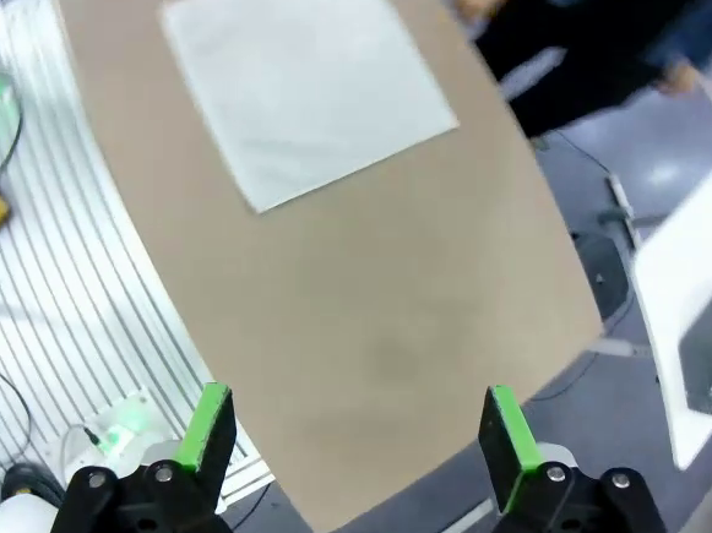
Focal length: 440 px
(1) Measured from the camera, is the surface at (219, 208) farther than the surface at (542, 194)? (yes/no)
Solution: No
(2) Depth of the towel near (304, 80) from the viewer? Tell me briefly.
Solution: The towel near (304, 80) sits about 58.5 cm away.
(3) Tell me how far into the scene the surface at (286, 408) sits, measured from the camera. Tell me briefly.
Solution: The surface at (286, 408) sits about 55.3 cm away.
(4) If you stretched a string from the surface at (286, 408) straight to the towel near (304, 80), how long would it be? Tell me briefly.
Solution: 44.7 cm or so.
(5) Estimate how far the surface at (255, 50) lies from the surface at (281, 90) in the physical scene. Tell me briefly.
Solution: 7.4 cm
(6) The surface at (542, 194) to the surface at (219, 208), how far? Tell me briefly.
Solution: Around 50.6 cm.
